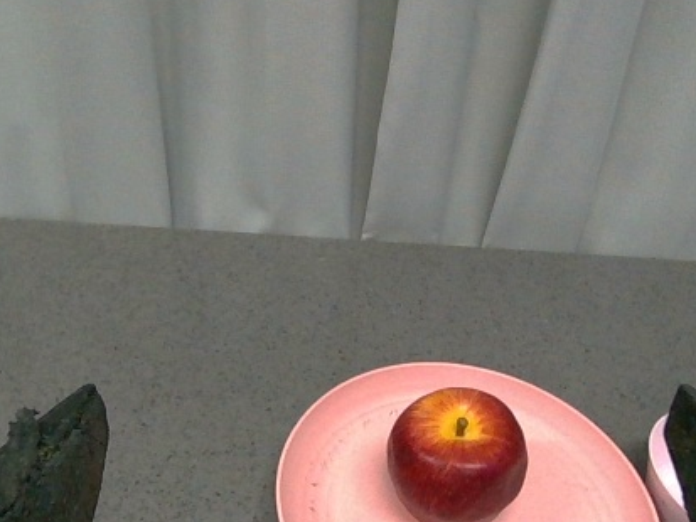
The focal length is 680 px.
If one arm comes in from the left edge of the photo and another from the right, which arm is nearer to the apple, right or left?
right
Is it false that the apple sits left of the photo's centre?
yes
